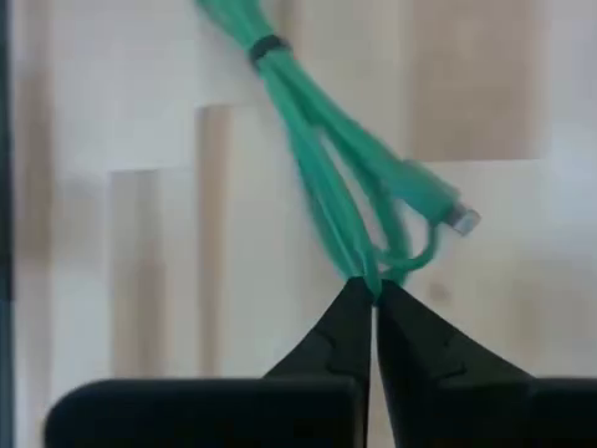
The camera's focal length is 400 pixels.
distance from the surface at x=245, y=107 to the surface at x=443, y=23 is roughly 8.2 cm
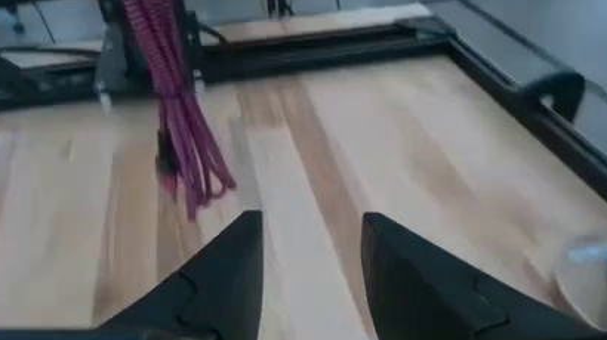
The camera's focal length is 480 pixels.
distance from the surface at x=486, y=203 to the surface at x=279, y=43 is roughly 32.7 cm
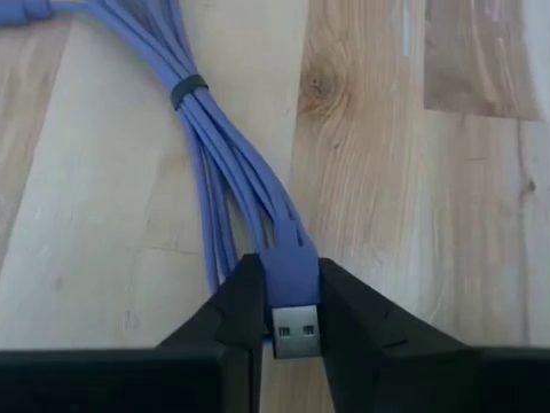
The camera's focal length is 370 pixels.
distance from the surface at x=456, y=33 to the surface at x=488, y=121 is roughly 3.3 cm
